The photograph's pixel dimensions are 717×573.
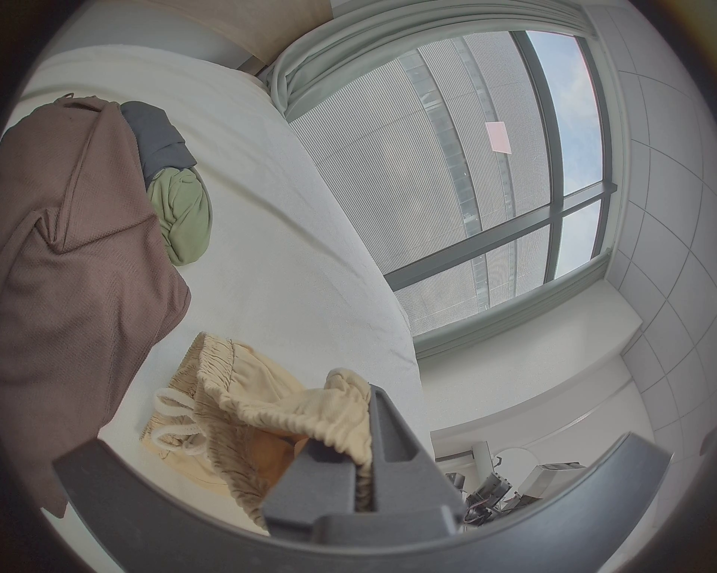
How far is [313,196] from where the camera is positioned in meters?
0.704

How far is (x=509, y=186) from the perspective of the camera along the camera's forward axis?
108.3 cm

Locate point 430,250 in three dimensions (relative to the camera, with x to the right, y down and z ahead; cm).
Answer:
(56.4, -28.0, 144.4)

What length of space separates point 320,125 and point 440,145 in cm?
70.8

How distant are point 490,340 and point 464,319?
0.481m

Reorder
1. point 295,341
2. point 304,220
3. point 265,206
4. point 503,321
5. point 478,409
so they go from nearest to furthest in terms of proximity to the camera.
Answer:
point 295,341 → point 265,206 → point 304,220 → point 478,409 → point 503,321

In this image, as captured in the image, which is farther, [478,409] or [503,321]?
[503,321]

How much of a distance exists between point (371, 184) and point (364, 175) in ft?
0.236

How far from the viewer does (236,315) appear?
9.56 inches

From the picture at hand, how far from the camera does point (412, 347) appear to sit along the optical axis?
4.466 ft

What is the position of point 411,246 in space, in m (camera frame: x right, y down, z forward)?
(0.403, -0.305, 1.418)

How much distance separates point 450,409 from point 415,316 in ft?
3.358

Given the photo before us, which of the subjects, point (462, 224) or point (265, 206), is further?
point (462, 224)

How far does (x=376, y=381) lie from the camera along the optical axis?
564 millimetres

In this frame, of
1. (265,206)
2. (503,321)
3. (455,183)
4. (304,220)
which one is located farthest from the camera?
(503,321)

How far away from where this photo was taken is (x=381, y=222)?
1.286m

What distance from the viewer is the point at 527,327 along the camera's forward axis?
1.650 metres

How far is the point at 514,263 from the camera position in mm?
1362

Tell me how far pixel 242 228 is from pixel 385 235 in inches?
45.32

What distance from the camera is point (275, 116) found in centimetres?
65.4

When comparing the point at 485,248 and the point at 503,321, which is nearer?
the point at 485,248

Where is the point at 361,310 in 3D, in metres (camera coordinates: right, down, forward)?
(0.012, 0.087, 0.700)

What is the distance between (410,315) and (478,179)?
1204mm
